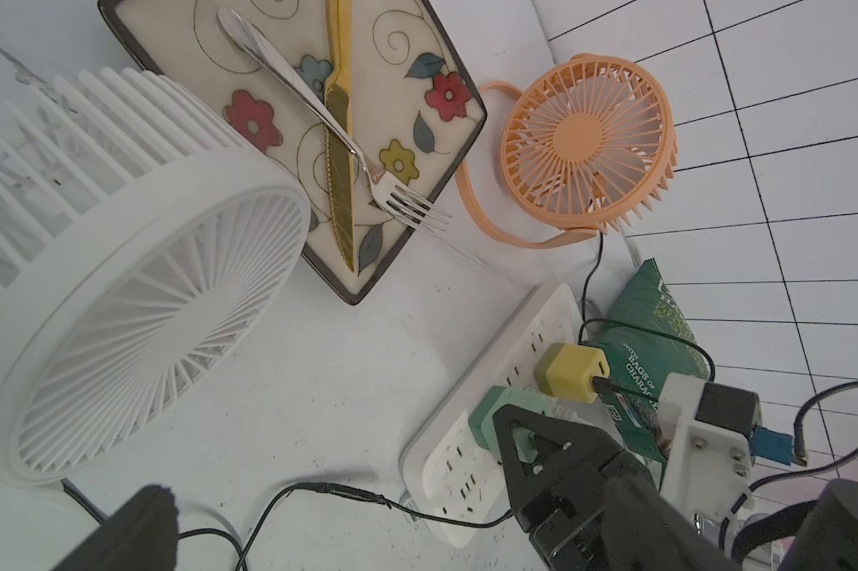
(1) Placing a thin print of this photo face up on a lightbox and looking down, which side would the yellow plug block at <571, 365> appear on: left or right?
Solution: right
(2) If this photo were printed on thin paper and viewed from the printed side, on which side would the yellow plug block at <571, 365> be: left or right?
Solution: right
